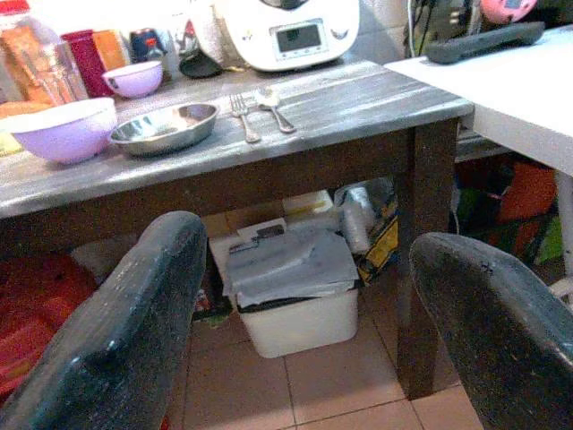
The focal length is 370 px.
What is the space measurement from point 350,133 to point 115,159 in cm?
32.4

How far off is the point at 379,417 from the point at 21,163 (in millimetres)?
901

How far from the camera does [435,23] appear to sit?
0.855 metres

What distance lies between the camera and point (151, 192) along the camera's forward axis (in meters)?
0.468

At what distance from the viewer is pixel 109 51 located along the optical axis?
903 millimetres

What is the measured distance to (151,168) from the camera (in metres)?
0.452

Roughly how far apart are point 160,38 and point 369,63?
0.565 m

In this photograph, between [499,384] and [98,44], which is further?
[98,44]

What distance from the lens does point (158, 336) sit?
2.69 inches

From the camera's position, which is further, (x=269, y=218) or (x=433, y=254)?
(x=269, y=218)

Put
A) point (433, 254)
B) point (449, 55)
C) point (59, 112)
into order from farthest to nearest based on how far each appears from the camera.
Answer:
point (449, 55) > point (59, 112) > point (433, 254)

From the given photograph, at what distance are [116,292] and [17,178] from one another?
57.9cm

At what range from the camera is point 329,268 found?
928 millimetres

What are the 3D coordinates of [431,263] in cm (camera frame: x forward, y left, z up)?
(9.6, -3.7, -1.3)

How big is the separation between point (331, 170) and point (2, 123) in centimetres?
59.5

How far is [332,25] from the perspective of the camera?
0.773 m

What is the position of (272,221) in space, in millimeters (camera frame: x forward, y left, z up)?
(1012, 48, -19)

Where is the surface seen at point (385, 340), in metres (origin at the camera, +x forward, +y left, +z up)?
(1.023, -0.269, -0.355)

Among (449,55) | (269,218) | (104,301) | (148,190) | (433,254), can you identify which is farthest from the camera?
(269,218)

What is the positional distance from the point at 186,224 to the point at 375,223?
1.018 meters

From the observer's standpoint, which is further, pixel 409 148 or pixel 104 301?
pixel 409 148

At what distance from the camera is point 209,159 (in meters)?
0.447

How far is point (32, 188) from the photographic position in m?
0.467
